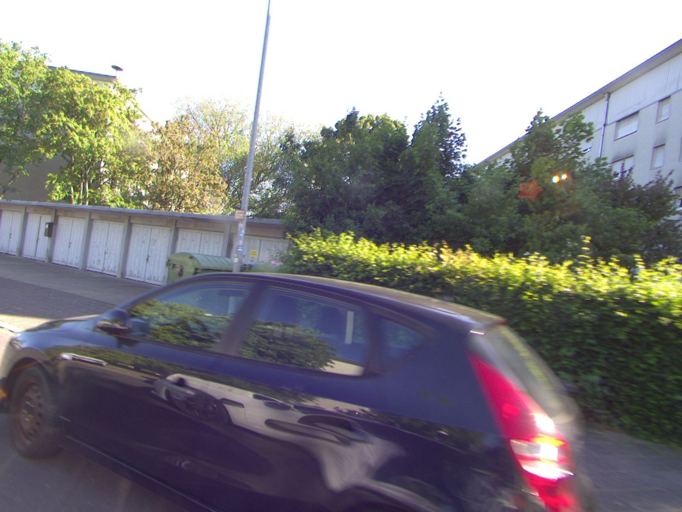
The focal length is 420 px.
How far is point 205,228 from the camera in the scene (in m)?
15.5

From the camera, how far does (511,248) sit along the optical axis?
457 inches

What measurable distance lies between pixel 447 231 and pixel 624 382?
6712 mm

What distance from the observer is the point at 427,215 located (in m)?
12.0

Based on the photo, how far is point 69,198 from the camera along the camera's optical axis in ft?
120

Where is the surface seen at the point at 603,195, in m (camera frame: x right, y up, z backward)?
(6.90, 1.53, -11.57)

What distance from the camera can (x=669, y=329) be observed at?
5.26 metres

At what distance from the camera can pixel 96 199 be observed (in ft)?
103

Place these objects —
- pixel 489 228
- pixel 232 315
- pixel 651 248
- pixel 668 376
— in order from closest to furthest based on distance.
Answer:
pixel 232 315 → pixel 668 376 → pixel 651 248 → pixel 489 228

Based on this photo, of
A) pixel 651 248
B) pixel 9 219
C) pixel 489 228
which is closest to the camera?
pixel 651 248

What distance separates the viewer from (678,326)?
5029 millimetres

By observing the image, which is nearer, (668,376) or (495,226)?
(668,376)

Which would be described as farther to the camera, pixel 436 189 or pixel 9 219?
pixel 9 219

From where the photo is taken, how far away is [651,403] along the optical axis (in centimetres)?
521

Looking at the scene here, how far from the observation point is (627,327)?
17.8ft

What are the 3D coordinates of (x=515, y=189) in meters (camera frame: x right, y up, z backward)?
(4.28, 1.57, -10.69)

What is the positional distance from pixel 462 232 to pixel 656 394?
6693 mm

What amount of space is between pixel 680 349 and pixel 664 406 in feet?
2.21

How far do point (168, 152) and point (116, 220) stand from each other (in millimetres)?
7350

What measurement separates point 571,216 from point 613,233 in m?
1.01

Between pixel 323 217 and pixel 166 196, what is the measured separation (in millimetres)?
16851

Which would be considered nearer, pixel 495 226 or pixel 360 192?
pixel 495 226

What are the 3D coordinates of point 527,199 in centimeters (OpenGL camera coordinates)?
(520, 153, -1219)
